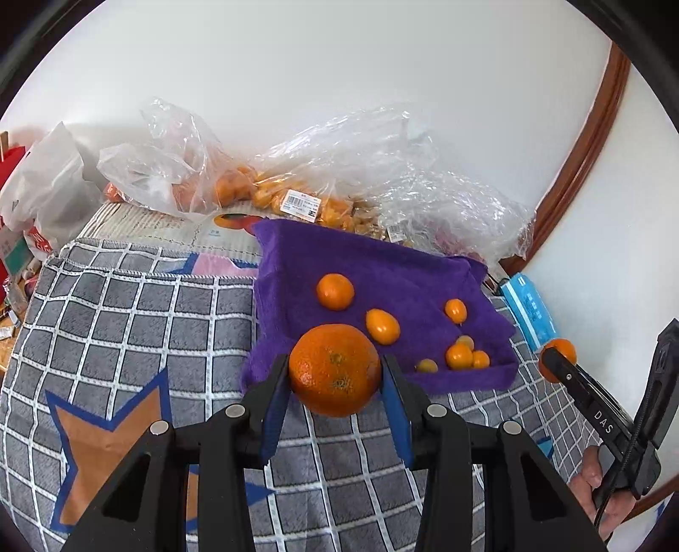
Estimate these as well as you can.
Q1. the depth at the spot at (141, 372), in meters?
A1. 0.164 m

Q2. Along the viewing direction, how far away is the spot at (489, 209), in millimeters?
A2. 307 mm

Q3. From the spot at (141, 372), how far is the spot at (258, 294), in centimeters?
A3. 12.7 cm

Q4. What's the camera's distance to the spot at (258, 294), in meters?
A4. 0.227 m

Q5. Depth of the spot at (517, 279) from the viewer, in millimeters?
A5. 427 mm

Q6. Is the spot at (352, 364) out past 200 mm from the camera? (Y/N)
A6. N

